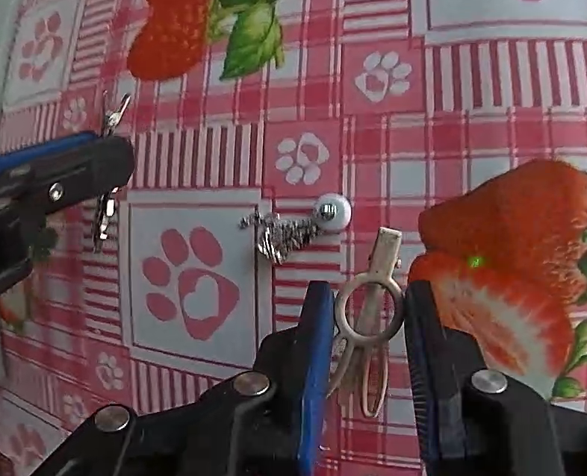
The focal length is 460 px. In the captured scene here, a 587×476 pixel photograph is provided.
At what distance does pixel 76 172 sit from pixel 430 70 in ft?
0.38

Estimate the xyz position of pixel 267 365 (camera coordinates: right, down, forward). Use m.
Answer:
(-0.006, 0.026, 0.090)

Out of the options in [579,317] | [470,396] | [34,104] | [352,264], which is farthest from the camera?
[34,104]

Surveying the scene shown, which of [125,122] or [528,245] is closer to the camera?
[528,245]

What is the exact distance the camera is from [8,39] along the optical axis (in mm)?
244

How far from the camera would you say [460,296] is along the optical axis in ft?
0.45

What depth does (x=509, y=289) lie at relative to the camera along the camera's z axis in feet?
0.43

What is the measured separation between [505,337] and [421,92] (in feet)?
0.28

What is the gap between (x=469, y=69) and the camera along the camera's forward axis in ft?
0.45

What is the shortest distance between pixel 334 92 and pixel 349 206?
0.134 feet

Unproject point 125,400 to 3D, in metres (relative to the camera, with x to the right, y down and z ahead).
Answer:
(-0.079, 0.076, 0.195)

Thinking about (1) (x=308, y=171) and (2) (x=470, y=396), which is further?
(1) (x=308, y=171)

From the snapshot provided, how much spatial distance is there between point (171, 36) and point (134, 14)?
0.109 ft

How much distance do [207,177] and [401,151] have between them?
7.5 centimetres

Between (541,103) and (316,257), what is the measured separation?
91 mm

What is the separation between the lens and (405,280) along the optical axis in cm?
14.4

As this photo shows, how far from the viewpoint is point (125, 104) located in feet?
0.64

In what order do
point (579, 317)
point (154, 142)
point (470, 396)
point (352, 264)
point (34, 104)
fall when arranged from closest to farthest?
point (470, 396) < point (579, 317) < point (352, 264) < point (154, 142) < point (34, 104)

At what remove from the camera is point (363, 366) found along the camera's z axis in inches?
5.11

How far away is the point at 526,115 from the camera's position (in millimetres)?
128

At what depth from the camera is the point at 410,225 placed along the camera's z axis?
14.4 centimetres

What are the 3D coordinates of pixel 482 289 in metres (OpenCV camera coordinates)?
(0.058, 0.017, 0.134)

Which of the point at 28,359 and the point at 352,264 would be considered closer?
the point at 352,264
